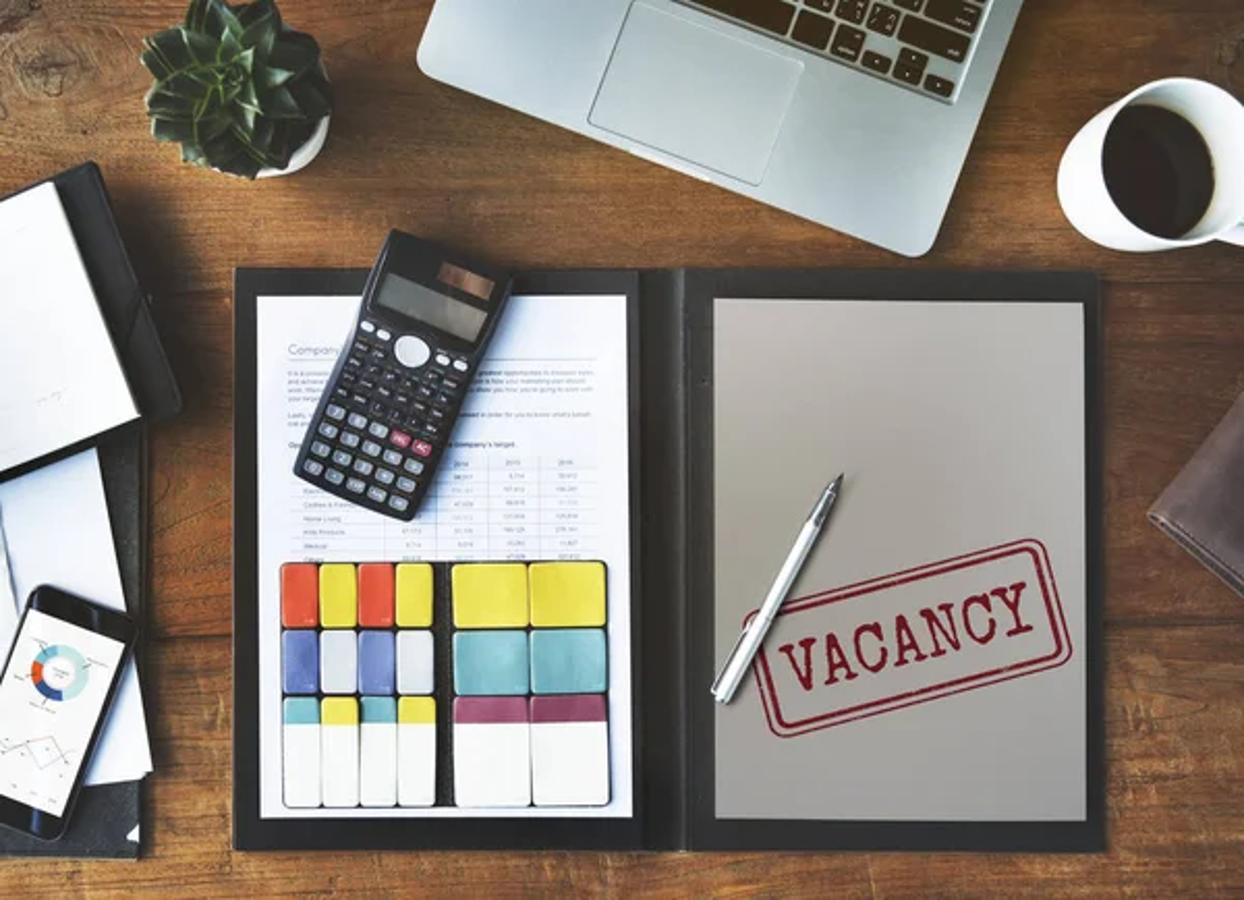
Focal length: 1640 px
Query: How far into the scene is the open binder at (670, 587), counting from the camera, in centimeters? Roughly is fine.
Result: 93 cm
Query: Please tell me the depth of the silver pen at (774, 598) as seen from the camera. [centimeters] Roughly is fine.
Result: 92 cm
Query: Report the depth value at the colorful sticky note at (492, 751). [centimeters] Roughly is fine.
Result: 92 cm
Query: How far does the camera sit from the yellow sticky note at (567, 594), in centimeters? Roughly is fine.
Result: 93 cm
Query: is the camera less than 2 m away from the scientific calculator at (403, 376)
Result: yes
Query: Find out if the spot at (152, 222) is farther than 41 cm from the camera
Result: yes
